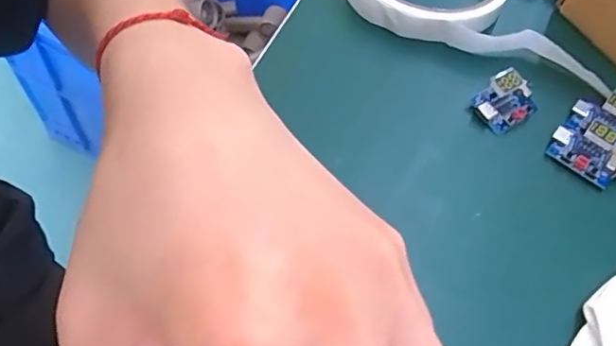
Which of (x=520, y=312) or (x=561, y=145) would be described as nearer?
(x=520, y=312)

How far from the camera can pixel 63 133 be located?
995mm

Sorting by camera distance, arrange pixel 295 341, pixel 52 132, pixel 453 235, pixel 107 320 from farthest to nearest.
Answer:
pixel 52 132 → pixel 453 235 → pixel 107 320 → pixel 295 341

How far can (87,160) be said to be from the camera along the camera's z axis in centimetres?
101.3

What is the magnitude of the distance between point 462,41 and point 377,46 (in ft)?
0.14

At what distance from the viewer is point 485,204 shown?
239mm

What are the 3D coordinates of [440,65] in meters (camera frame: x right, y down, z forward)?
(0.068, -0.055, 0.278)

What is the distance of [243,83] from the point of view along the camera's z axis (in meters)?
0.18

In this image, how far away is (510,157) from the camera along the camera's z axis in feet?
0.82

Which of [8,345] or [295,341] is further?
[8,345]

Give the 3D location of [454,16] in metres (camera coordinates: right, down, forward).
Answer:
(0.073, -0.078, 0.268)

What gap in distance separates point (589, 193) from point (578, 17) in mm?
104

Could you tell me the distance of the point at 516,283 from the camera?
0.21 m

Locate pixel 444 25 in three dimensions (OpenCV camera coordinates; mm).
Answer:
(67, -73, 266)

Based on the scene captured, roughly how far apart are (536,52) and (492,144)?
5.8 cm

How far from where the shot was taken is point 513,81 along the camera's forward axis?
0.25 metres

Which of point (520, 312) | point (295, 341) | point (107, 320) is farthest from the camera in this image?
point (520, 312)

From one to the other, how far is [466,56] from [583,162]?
7.9cm

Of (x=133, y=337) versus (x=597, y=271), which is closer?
(x=133, y=337)

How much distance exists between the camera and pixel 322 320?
0.12 meters

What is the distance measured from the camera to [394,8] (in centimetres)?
26.8

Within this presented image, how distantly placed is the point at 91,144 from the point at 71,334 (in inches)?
35.92

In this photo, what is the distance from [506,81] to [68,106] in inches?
31.32
